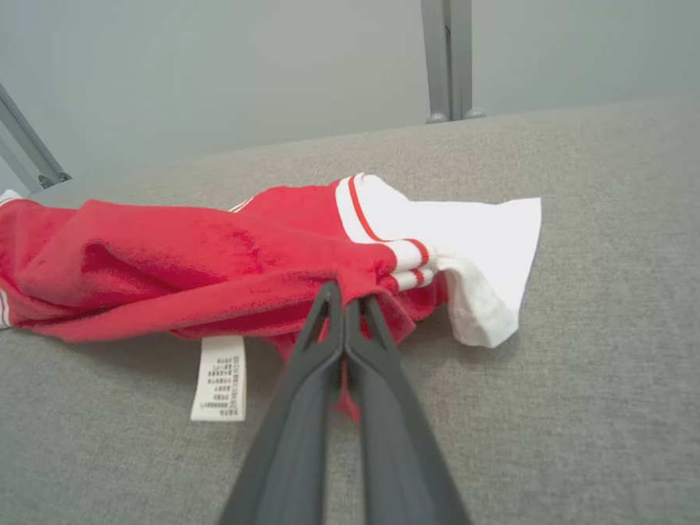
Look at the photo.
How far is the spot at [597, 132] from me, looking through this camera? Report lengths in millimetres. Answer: roughly 302 millimetres
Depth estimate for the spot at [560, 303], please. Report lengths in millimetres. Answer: roughly 185 millimetres
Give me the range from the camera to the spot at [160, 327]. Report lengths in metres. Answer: roughly 0.153 metres
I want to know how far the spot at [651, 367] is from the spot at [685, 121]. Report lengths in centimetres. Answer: roughly 23.8 centimetres
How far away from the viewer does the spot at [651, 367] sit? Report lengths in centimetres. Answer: roughly 15.7 centimetres
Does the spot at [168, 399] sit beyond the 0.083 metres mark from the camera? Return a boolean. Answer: true
